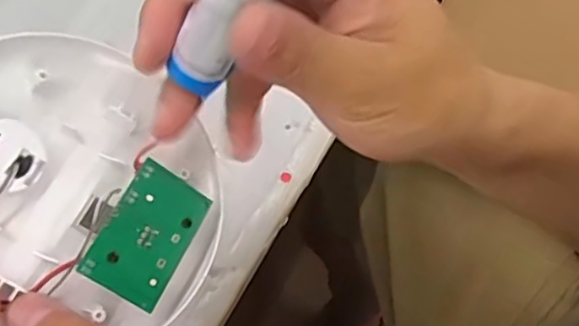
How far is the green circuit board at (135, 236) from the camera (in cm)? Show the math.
Endpoints: (178, 176), (112, 293)
Physical size ~ 4.6 cm
Apparent size = sqrt((178 - 112)**2 + (293 - 176)**2) = 134 px
Focal length ~ 640 px
Depth = focal length * physical size / apparent size = 640 * 4.6 / 134 = 22.0 cm
